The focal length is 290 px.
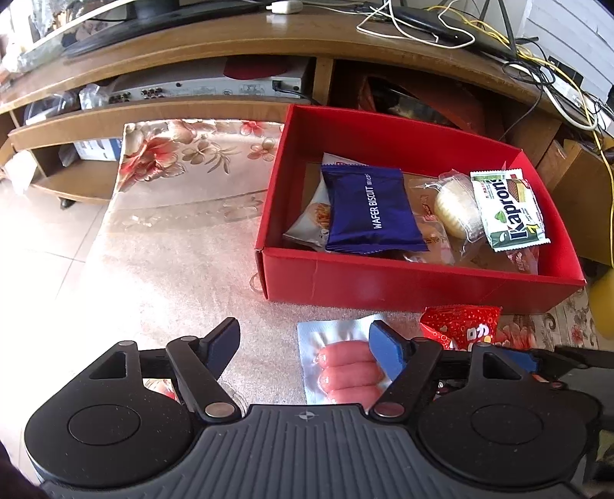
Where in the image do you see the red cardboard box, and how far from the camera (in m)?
(403, 278), 0.171 m

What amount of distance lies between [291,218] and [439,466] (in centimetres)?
22.3

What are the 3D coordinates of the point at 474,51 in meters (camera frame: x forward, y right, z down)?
(0.314, 0.273, -0.338)

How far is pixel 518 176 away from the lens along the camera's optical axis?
0.214 m

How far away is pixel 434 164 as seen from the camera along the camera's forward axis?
0.296m

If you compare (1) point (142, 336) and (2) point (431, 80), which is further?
(2) point (431, 80)

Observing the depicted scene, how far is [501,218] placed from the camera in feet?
0.662

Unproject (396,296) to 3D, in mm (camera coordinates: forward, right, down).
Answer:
(193, 62, 26)

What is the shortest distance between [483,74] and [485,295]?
27.6 cm

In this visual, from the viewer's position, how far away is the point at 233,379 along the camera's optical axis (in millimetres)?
184

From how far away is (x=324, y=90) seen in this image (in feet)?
1.042

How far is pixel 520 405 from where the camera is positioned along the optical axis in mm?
51

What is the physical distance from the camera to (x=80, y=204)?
60.3 cm

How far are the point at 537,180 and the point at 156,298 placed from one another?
15.62 inches

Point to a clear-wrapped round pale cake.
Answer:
(457, 209)

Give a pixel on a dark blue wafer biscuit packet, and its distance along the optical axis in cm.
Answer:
[370,211], 22.0 cm

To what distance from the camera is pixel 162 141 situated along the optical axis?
1.059 ft

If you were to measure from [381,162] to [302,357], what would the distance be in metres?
0.227

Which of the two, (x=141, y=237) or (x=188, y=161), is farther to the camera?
(x=188, y=161)

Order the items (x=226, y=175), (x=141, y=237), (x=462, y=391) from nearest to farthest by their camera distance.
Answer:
(x=462, y=391) < (x=141, y=237) < (x=226, y=175)
